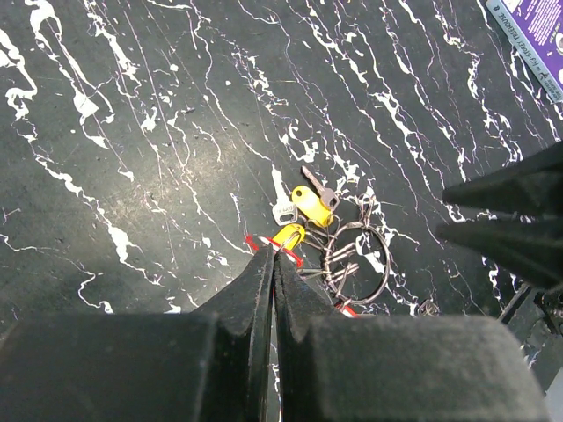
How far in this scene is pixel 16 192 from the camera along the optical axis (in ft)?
0.795

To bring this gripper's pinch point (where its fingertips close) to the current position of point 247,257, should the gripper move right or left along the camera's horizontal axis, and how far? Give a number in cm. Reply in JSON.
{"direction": "left", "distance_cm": 2.3}

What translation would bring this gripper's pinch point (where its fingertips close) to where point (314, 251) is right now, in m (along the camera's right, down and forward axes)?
(0.040, 0.019, 0.189)

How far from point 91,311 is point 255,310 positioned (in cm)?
22.4

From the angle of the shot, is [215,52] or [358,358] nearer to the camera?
[358,358]

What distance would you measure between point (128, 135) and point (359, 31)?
28.2 centimetres

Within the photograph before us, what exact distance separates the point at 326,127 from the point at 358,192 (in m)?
0.077

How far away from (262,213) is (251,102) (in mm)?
105

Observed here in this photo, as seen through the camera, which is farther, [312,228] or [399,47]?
[399,47]

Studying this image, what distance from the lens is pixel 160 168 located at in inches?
11.23

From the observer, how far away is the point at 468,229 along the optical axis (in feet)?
0.771

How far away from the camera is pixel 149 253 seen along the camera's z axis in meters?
0.276

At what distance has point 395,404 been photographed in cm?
2.8

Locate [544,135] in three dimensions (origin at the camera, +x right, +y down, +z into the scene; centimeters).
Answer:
(41.4, -11.9, 52.4)

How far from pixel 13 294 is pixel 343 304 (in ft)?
0.898

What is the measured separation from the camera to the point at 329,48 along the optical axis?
0.370 m

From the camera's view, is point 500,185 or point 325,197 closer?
point 500,185

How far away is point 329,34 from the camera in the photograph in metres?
0.371

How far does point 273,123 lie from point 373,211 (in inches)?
5.63

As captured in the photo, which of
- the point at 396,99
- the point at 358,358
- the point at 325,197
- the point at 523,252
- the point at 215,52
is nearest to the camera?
the point at 358,358

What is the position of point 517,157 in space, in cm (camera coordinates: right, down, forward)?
(34.9, -8.0, 49.1)

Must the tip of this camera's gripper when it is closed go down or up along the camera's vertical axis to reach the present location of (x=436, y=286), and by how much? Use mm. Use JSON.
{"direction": "down", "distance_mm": 66}

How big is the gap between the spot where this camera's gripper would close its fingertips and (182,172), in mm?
171

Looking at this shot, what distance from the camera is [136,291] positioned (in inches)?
10.59

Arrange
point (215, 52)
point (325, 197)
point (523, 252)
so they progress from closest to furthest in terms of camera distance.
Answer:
point (523, 252)
point (215, 52)
point (325, 197)

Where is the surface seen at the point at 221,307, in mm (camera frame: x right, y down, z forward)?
(-13, 23, 84)

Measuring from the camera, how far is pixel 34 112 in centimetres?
25.2
